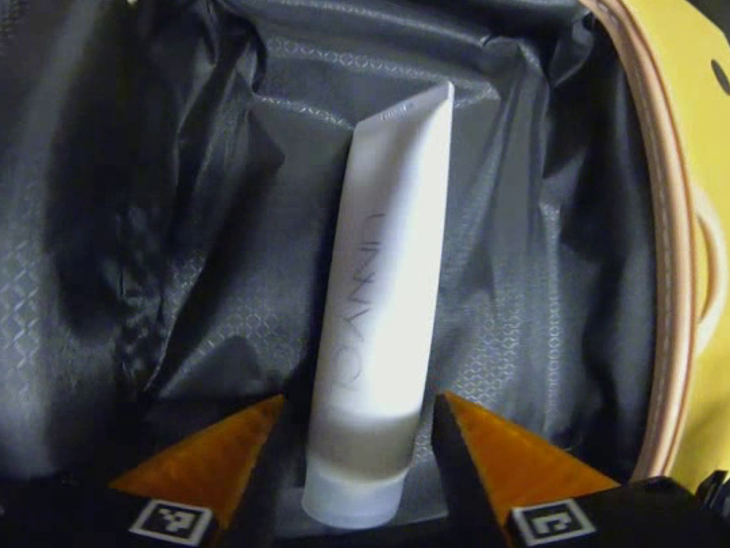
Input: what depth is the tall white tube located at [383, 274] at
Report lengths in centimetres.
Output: 12.5 centimetres
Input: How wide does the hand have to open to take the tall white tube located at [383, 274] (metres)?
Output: 0.034 metres
